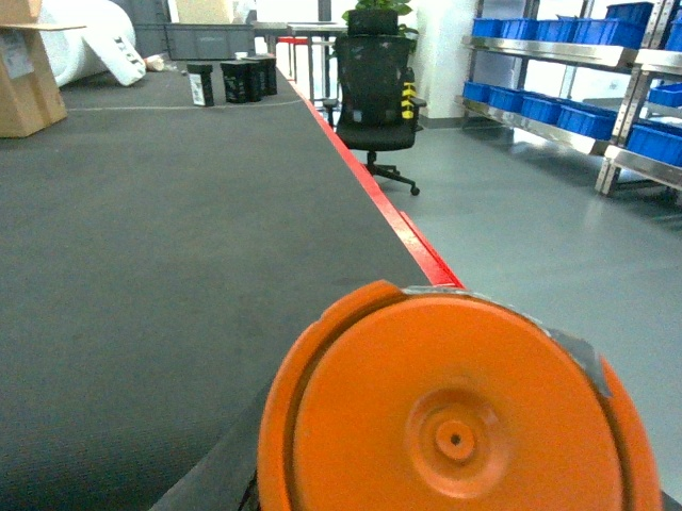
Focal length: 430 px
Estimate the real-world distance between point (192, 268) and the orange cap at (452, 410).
53.1 centimeters
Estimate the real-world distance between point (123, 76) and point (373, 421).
211.5 centimeters
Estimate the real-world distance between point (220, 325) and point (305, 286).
11.4 centimeters
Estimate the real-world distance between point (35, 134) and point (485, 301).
138.4 centimeters
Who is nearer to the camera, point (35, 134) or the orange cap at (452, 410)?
The orange cap at (452, 410)
